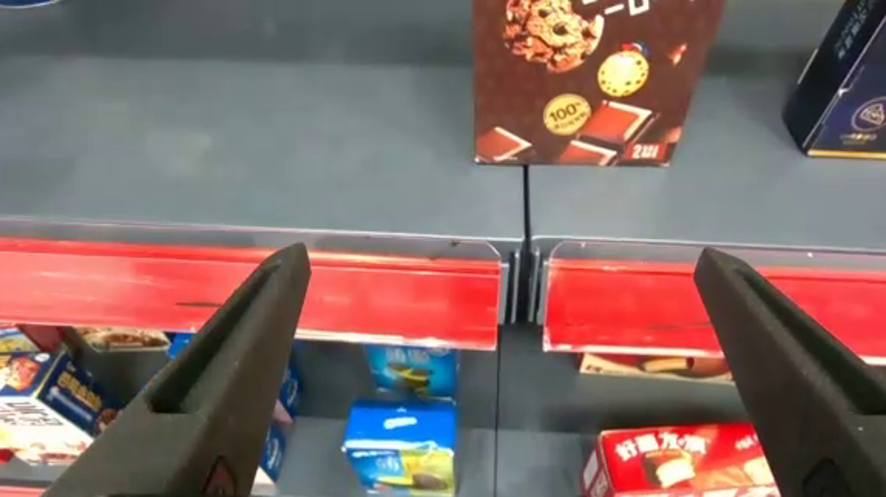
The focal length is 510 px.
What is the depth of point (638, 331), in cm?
21.8
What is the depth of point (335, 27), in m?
0.327
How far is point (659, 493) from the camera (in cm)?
45.9
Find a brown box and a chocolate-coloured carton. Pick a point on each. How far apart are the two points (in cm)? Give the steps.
Brown box: at (590, 64), depth ≈ 20.5 cm
Chocolate-coloured carton: at (875, 105), depth ≈ 22.2 cm
Gap across the image ≈ 13.2 cm
Depth gap = 22.2 - 20.5 = 1.7 cm
Total distance = √(gap across the image² + depth gap²) = √(13.2² + 1.7²) = 13.3 cm
